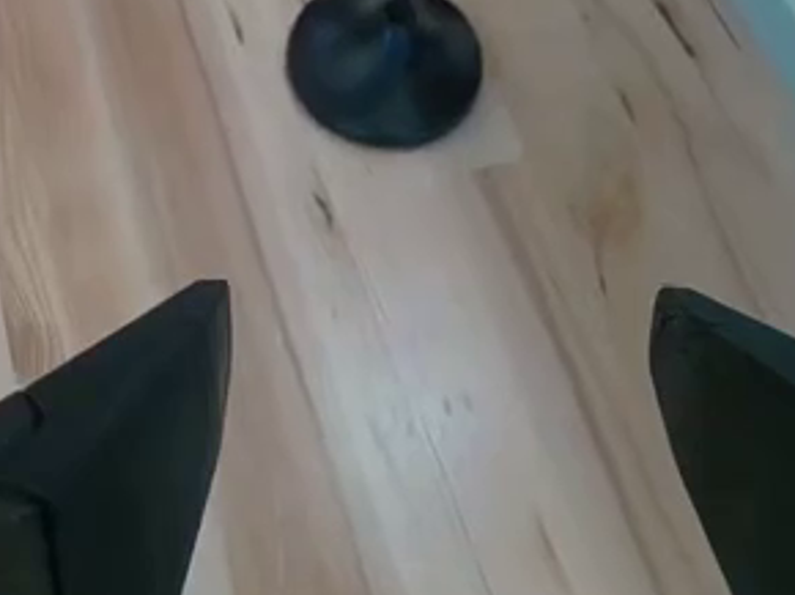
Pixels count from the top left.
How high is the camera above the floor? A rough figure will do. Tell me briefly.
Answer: The lens's height over the floor is 26 cm.
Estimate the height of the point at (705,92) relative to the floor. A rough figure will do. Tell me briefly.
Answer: Relative to the floor, the height of the point at (705,92) is 0 cm.
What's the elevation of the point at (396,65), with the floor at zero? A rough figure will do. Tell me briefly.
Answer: Relative to the floor, the height of the point at (396,65) is 2 cm.
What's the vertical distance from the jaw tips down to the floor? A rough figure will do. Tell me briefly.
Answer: To bring its tips level with the floor, the hand must descend 15 cm.
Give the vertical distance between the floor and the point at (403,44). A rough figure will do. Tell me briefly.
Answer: Relative to the floor, the height of the point at (403,44) is 2 cm.
